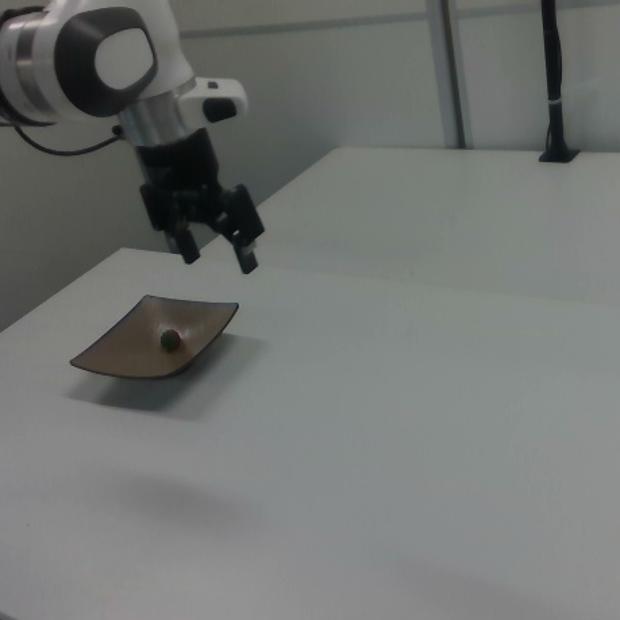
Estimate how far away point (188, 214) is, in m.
0.91
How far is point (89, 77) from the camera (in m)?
0.70
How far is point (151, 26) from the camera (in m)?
0.77
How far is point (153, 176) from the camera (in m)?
0.86
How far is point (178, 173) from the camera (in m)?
0.85
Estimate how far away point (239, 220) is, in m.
0.87
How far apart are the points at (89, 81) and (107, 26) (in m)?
0.05
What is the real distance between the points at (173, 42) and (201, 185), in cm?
14.7
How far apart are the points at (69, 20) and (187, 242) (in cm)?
31.5
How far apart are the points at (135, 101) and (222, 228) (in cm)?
15.9
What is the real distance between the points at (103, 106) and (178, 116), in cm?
10.4
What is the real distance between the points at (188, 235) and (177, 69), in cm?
21.7
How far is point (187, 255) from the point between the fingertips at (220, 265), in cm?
4.6
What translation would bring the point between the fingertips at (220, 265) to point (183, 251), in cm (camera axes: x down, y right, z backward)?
-1.6, -4.6, -0.6
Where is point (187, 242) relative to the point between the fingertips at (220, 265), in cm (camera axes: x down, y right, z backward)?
-2.8, -4.2, -0.9
